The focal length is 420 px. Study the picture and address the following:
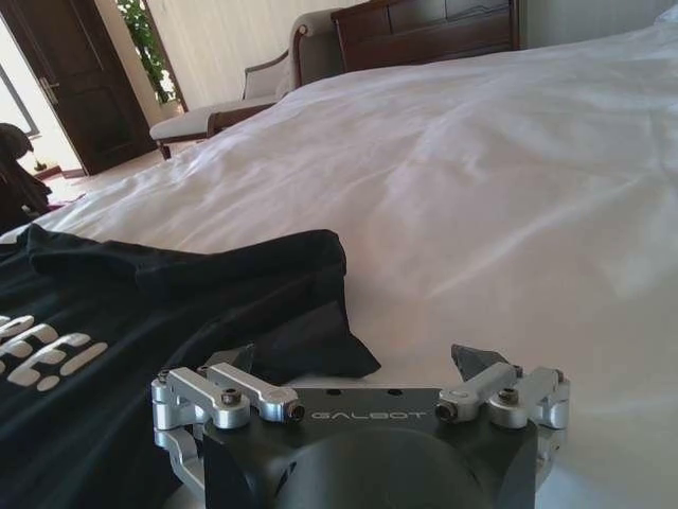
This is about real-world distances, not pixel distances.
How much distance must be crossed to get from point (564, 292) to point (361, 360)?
0.445ft

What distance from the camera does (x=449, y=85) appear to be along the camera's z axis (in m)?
0.848

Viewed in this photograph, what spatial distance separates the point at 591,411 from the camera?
184 millimetres

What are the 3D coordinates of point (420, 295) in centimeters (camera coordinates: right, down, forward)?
(6.1, 2.6, 29.2)

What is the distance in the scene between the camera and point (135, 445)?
0.703 ft

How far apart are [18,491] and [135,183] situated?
680 millimetres

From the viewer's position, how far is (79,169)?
436.1 centimetres

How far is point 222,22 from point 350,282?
399.5cm

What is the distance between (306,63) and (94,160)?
9.307 feet

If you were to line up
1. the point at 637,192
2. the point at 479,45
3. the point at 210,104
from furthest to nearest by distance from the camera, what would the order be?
the point at 210,104, the point at 479,45, the point at 637,192

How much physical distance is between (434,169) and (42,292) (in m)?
0.431

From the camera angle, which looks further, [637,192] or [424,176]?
[424,176]

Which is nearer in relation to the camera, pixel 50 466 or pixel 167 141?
pixel 50 466

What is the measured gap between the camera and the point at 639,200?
31.8cm

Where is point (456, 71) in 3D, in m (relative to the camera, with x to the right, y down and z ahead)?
(0.289, -0.440, 0.970)

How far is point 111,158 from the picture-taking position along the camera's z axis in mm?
4490

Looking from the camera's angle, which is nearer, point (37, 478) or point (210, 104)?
point (37, 478)

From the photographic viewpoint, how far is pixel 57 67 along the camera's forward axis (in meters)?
3.987

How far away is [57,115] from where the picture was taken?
4027 millimetres

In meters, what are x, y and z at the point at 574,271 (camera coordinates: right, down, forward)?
(0.158, 0.009, 0.270)

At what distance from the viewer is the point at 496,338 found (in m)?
0.240

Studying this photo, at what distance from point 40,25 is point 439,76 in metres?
4.496

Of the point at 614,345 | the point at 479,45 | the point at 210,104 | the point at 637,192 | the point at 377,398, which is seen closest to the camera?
the point at 377,398
